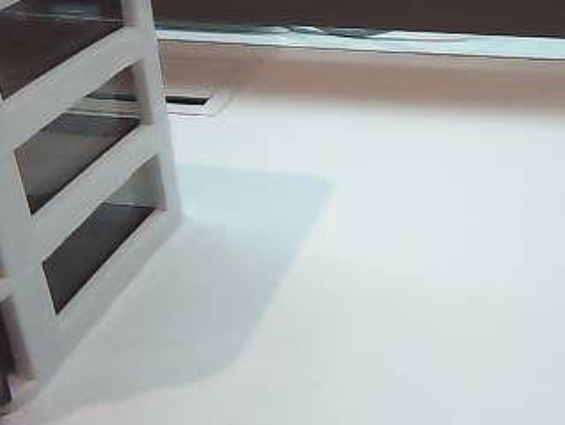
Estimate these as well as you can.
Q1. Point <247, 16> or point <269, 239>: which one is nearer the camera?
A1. point <269, 239>

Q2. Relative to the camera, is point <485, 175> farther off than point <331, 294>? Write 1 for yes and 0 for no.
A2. 1

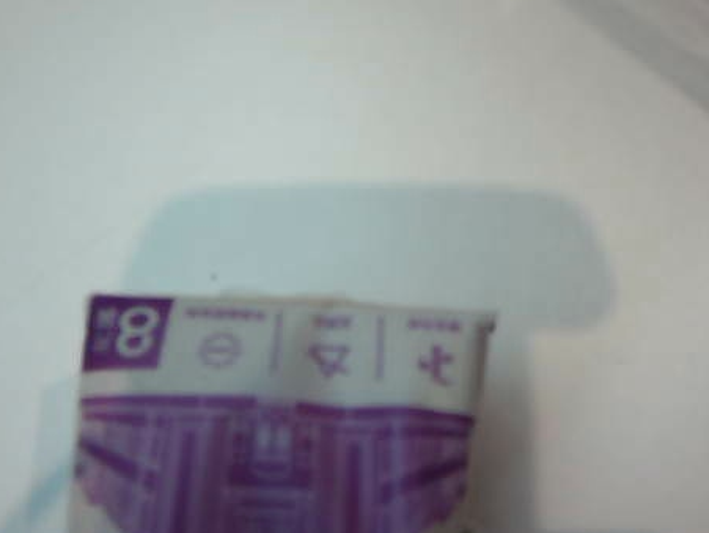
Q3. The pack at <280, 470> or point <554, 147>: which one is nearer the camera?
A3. the pack at <280, 470>

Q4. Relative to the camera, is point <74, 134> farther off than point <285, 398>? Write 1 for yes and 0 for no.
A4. 1

